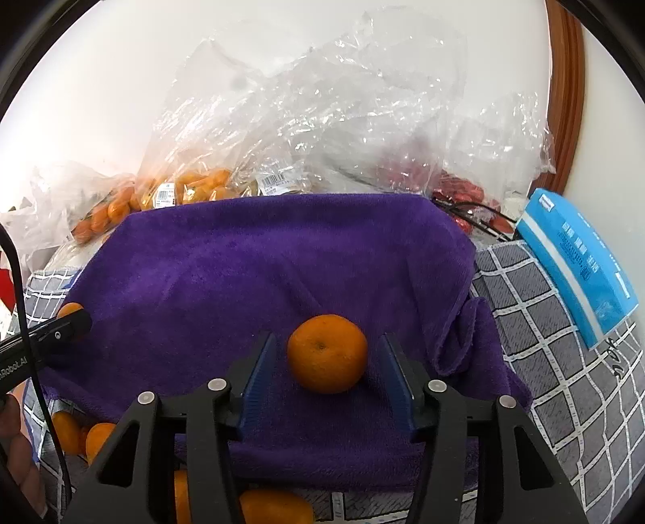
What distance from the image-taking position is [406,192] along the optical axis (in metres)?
0.229

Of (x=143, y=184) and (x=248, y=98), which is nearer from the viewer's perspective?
(x=248, y=98)

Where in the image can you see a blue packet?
[576,265]

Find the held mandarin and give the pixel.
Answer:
[70, 309]

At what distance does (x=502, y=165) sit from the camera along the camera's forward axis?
0.249 meters

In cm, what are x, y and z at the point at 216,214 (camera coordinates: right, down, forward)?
(-10.7, -5.8, 21.9)

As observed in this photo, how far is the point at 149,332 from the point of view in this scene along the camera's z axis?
14.9cm

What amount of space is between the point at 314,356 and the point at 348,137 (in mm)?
189

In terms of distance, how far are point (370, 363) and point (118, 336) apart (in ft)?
0.637

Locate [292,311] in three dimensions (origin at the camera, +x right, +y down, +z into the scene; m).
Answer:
(-0.023, 0.025, 0.164)

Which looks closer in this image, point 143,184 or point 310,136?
point 310,136

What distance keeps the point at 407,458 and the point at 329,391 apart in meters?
0.052

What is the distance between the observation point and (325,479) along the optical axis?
0.235 feet

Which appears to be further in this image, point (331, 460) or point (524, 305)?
point (524, 305)

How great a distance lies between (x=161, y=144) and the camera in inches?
9.71

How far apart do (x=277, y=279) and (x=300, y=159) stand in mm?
124

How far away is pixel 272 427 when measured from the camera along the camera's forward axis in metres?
0.110

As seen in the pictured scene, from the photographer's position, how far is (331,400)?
0.398 feet

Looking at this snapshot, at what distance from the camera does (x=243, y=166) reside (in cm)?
25.3
